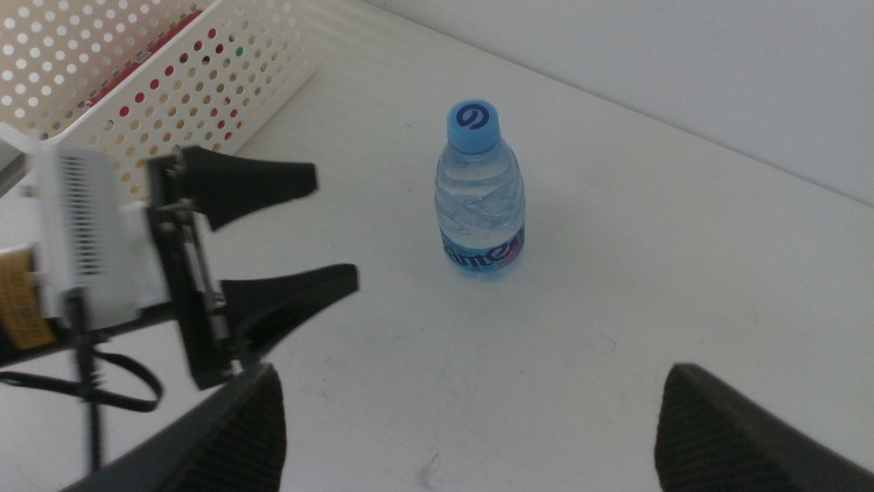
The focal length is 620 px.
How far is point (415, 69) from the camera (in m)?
0.627
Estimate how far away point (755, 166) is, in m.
0.535
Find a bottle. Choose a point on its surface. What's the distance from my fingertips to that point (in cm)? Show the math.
Where the fingertips would meet: at (466, 415), depth ≈ 11.9 cm
Bottle: at (481, 198), depth ≈ 40.7 cm
Forward = object depth - fingertip depth = 40.7 - 11.9 = 28.8 cm
Right of the fingertips ≈ 2.8 cm
Down from the fingertips ≈ -6.5 cm
Straight-line distance = √(forward² + right² + down²) = √(28.8² + 2.8² + (-6.5)²) = 29.7 cm
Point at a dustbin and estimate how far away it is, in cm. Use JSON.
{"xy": [206, 62], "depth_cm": 50.4}
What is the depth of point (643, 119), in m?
0.571
